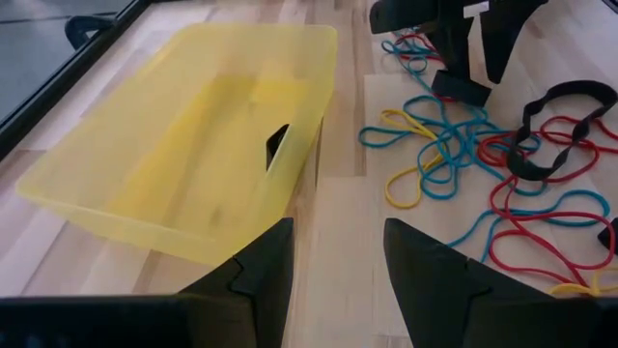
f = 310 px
[request] How far is the translucent yellow bin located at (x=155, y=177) in front of your fingers, counting only the gripper's forward direction in m? Answer in a sentence.
[reply] The forward offset of the translucent yellow bin from the gripper's fingertips along the gripper's axis is 0.191 meters.
[request] How far is the black strip located at (x=535, y=173) in front of your fingers, counting only the gripper's forward direction in m? Answer in a sentence.
[reply] The forward offset of the black strip located at (x=535, y=173) from the gripper's fingertips along the gripper's axis is 0.140 meters.
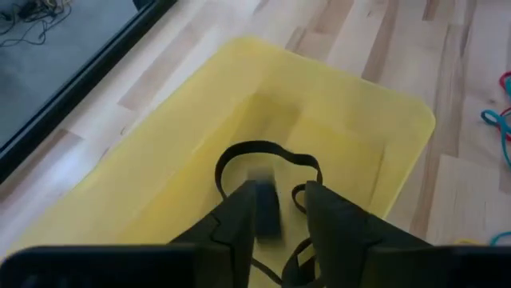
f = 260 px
[request] How far is the translucent yellow bin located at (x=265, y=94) in front of your fingers, counting only the gripper's forward direction in m? Answer in a sentence.
[reply] The forward offset of the translucent yellow bin from the gripper's fingertips along the gripper's axis is 0.192 meters.
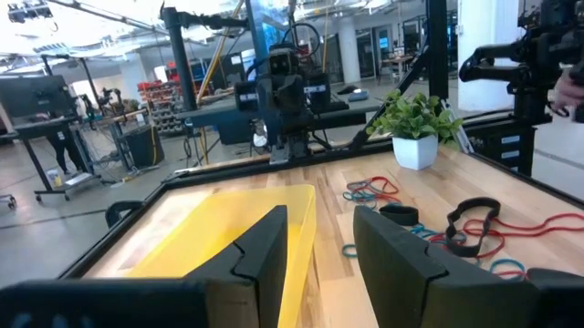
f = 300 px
[request] How far is the translucent yellow bin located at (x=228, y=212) in front of your fingers, counting only the gripper's forward direction in m? Answer in a sentence.
[reply] The forward offset of the translucent yellow bin from the gripper's fingertips along the gripper's axis is 0.269 meters.
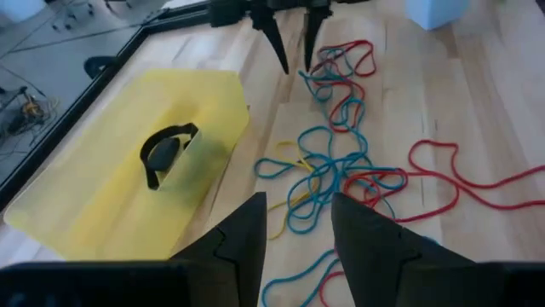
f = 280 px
[request] How far is the translucent yellow bin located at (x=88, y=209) in front of your fingers, counting only the gripper's forward direction in m? Answer in a sentence.
[reply] The forward offset of the translucent yellow bin from the gripper's fingertips along the gripper's axis is 0.219 meters.
